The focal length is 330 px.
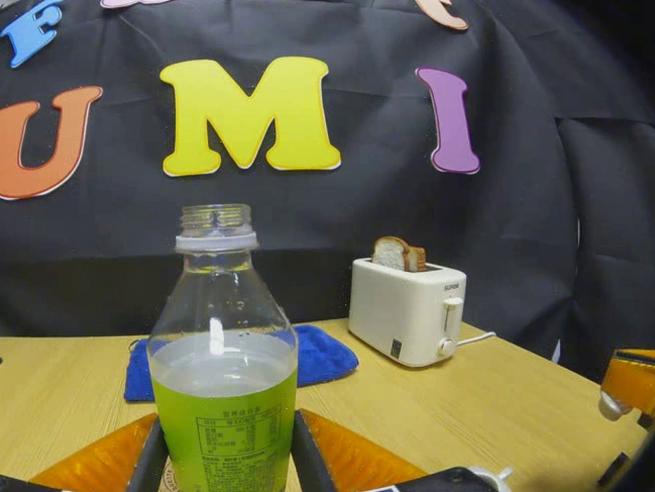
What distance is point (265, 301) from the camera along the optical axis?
10.8 centimetres

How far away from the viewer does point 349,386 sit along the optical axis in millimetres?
382

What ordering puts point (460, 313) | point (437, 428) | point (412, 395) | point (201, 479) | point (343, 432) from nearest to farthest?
point (201, 479), point (343, 432), point (437, 428), point (412, 395), point (460, 313)

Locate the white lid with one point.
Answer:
(608, 407)

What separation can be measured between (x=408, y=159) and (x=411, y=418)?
0.545m

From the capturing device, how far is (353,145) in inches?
24.39

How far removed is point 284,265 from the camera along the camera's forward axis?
1.913ft

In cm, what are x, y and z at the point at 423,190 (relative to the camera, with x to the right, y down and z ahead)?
(21.5, -13.7, 67.8)

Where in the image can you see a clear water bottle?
[224,371]

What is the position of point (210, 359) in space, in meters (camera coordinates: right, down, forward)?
(-0.034, 0.039, 0.087)

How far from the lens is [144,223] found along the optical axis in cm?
49.2

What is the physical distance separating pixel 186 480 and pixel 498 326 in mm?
861

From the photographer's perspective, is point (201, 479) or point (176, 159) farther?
point (176, 159)

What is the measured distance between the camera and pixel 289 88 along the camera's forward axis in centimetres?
57.4

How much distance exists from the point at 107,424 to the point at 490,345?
626 mm

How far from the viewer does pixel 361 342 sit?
0.537 meters

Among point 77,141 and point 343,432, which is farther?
point 77,141

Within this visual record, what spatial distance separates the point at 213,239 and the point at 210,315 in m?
0.028

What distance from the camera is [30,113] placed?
1.358 feet
